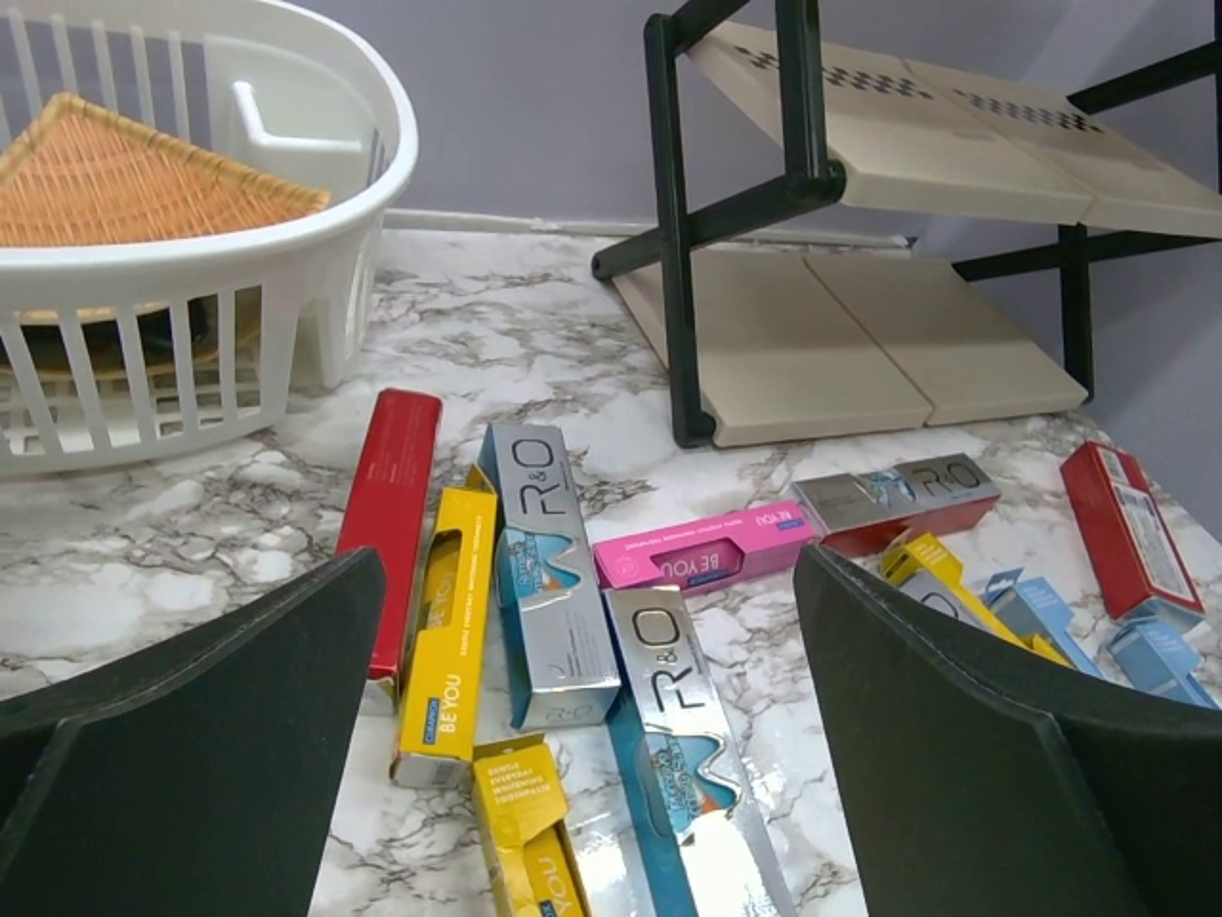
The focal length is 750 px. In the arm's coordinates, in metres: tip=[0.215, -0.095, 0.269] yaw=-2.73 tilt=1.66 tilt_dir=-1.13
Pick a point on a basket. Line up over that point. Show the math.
Basket: pixel (149, 348)
Spot straight below the gripper: (442, 913)
Offset right in the picture ≈ -0.194 m
Offset up in the picture ≈ 0.217 m
Picture right, in the arm's axes = (cos(yaw), sin(yaw)) = (cos(-2.73), sin(-2.73)) = (-0.916, -0.400)
Picture up, in the arm's axes = (-sin(yaw), cos(yaw)) = (0.400, -0.916)
Move = offset right * picture right + offset up * picture up = -0.194 * (-0.916, -0.400) + 0.217 * (0.400, -0.916) = (0.265, -0.121) m
New position = tip + move = (0.215, -0.095) + (0.265, -0.121) = (0.480, -0.216) m
Distance to move = sqrt(0.265^2 + (-0.121)^2) = 0.291 m
Lined up before moving (within 0.02 m)? 0.291 >= 0.02, so no
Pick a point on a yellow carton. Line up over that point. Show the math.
Yellow carton: pixel (440, 705)
Spot straight below the gripper: (442, 913)
Offset right in the picture ≈ -0.017 m
Offset up in the picture ≈ 0.075 m
Picture right, in the arm's axes = (cos(yaw), sin(yaw)) = (cos(-2.73), sin(-2.73)) = (-0.916, -0.400)
Picture up, in the arm's axes = (-sin(yaw), cos(yaw)) = (0.400, -0.916)
Move = offset right * picture right + offset up * picture up = -0.017 * (-0.916, -0.400) + 0.075 * (0.400, -0.916) = (0.046, -0.062) m
New position = tip + move = (0.215, -0.095) + (0.046, -0.062) = (0.261, -0.157) m
Distance to move = sqrt(0.046^2 + (-0.062)^2) = 0.077 m
Lined up before moving (within 0.02 m)? 0.077 >= 0.02, so no
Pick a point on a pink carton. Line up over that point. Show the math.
Pink carton: pixel (707, 554)
Spot straight below the gripper: (442, 913)
Offset right in the picture ≈ 0.130 m
Offset up in the picture ≈ 0.202 m
Picture right, in the arm's axes = (cos(yaw), sin(yaw)) = (cos(-2.73), sin(-2.73)) = (-0.916, -0.400)
Picture up, in the arm's axes = (-sin(yaw), cos(yaw)) = (0.400, -0.916)
Move = offset right * picture right + offset up * picture up = 0.130 * (-0.916, -0.400) + 0.202 * (0.400, -0.916) = (-0.038, -0.237) m
New position = tip + move = (0.215, -0.095) + (-0.038, -0.237) = (0.177, -0.332) m
Distance to move = sqrt((-0.038)^2 + (-0.237)^2) = 0.240 m
Lined up before moving (within 0.02 m)? 0.240 >= 0.02, so no
